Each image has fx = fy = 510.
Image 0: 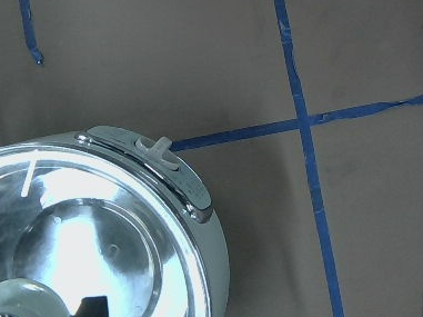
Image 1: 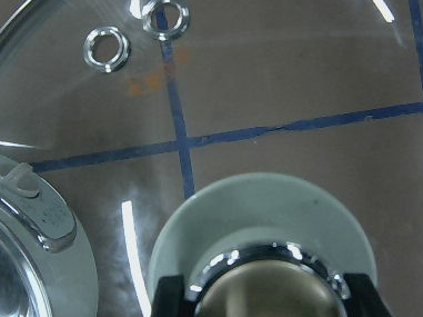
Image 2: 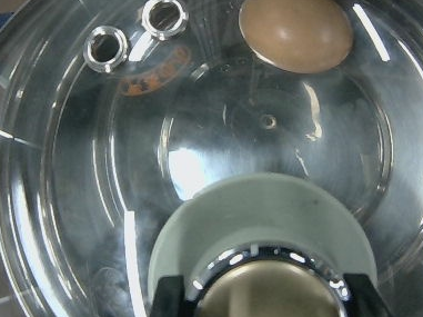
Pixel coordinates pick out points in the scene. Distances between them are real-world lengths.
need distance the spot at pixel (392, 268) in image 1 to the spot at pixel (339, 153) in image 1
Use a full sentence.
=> The distance separating the spot at pixel (392, 268) in image 1 and the spot at pixel (339, 153) in image 1 is roughly 121 mm.
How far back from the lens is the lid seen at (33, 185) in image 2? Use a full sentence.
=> From the lens, the lid seen at (33, 185) in image 2 is about 228 mm away.
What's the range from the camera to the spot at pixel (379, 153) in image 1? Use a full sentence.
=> The spot at pixel (379, 153) in image 1 sits 478 mm from the camera.
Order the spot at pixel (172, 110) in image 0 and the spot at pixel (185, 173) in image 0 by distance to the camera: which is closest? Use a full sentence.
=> Of the spot at pixel (172, 110) in image 0 and the spot at pixel (185, 173) in image 0, the camera is closer to the spot at pixel (185, 173) in image 0.
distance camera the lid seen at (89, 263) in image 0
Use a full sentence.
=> The distance from the camera to the lid seen at (89, 263) in image 0 is 466 mm.
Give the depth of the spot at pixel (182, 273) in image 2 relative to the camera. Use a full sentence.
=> Looking through the camera, the spot at pixel (182, 273) in image 2 is about 161 mm away.
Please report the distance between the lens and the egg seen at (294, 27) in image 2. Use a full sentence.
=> In camera coordinates, the egg seen at (294, 27) in image 2 has a depth of 238 mm.
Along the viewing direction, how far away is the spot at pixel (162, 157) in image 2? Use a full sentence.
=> The picture puts the spot at pixel (162, 157) in image 2 at a depth of 288 mm.
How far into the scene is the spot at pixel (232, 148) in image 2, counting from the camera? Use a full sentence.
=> The camera is separated from the spot at pixel (232, 148) in image 2 by 292 mm.
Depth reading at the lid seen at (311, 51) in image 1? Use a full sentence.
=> The lid seen at (311, 51) in image 1 is at a depth of 467 mm.
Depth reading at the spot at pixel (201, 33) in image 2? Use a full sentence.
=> The spot at pixel (201, 33) in image 2 lies at roughly 249 mm from the camera.
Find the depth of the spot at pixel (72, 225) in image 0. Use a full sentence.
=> The distance between the lens and the spot at pixel (72, 225) in image 0 is 462 mm.
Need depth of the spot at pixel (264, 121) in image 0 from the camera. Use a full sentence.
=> The camera sees the spot at pixel (264, 121) in image 0 at a depth of 479 mm.
